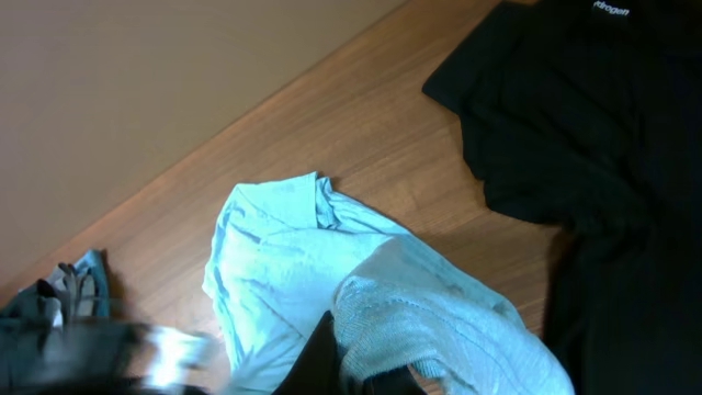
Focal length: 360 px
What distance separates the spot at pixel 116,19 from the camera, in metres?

It's about 0.450m away.

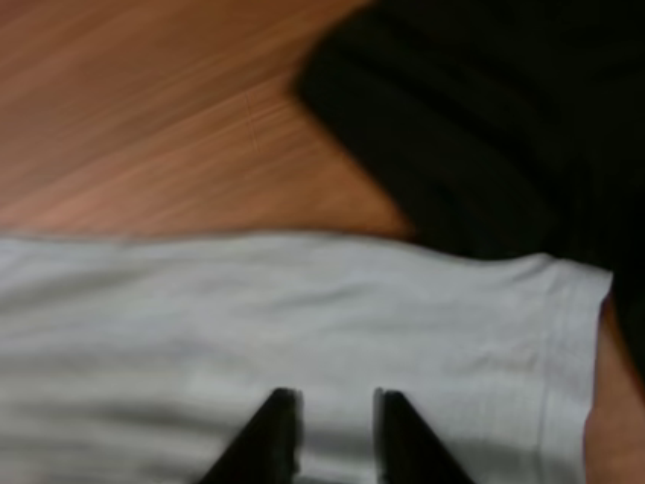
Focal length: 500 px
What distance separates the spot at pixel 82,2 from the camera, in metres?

It's about 0.264m away.

